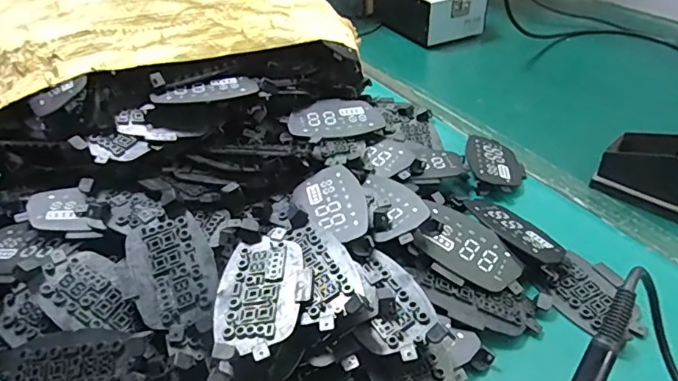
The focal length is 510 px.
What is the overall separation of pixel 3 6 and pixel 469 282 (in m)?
0.540

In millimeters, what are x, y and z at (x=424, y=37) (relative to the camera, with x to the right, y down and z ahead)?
(148, -265, 884)

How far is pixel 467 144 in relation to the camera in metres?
0.591

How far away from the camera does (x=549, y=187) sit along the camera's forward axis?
1.824 ft

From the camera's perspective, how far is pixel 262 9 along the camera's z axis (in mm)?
561

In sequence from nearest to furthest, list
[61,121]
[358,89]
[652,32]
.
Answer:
[61,121] → [358,89] → [652,32]

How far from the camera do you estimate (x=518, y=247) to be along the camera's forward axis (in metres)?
0.438

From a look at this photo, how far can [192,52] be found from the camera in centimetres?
52.7

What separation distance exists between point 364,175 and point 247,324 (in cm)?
20.0

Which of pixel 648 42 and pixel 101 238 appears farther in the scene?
pixel 648 42

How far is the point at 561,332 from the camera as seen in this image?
39.7 cm

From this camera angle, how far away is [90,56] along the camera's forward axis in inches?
19.28

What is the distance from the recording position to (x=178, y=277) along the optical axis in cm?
39.1

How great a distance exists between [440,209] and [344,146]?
0.408 ft

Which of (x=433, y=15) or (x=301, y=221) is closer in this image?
(x=301, y=221)

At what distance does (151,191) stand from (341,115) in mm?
215

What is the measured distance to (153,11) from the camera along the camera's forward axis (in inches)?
20.46

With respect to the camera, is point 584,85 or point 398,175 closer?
point 398,175

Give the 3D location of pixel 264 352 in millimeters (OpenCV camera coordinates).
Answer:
(-48, 105, 330)

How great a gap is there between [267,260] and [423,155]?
0.821 feet

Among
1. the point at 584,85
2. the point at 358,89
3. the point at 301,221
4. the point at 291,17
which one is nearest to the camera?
the point at 301,221

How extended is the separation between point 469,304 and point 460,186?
0.636ft

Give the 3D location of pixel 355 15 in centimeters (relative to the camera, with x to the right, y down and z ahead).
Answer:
(3.3, -35.7, 104.6)
